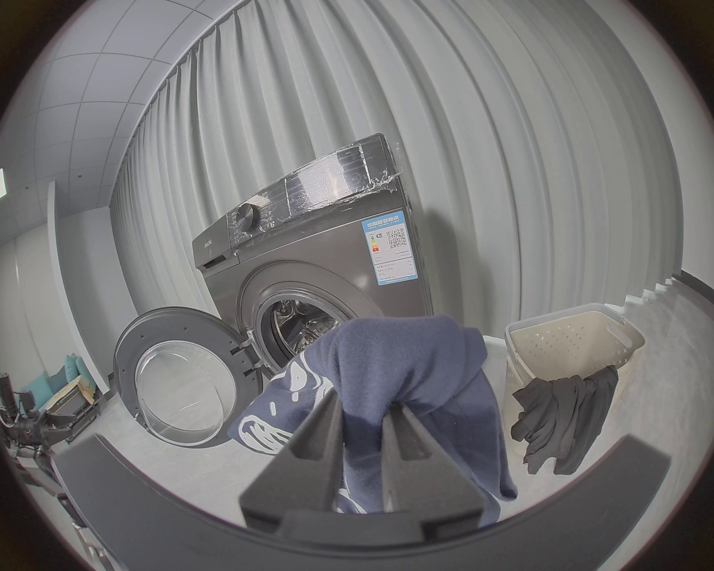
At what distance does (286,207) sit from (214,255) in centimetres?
26.9

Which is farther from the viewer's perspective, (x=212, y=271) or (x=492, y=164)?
(x=492, y=164)

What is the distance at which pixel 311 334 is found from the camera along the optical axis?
82.0 centimetres

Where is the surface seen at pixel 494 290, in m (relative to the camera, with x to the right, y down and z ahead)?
(0.650, 0.028, 0.800)

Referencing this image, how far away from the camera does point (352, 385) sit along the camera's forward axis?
0.07 meters

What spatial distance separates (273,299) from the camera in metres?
0.42

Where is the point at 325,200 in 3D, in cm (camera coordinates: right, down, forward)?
(-5.3, -13.8, 29.7)

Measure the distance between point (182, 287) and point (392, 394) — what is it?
208.2 centimetres

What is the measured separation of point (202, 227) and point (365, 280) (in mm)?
1375

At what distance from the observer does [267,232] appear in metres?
0.36

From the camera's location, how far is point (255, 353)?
0.53 m

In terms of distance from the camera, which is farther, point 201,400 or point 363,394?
point 201,400

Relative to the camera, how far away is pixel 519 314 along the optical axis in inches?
29.98

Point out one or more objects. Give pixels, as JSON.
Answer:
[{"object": "plain white wall", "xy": [81, 281]}]

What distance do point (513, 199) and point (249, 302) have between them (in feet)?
3.53

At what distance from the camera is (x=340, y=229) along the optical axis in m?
0.32

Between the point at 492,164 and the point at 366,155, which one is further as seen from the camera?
the point at 492,164

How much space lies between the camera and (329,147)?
2.406 ft
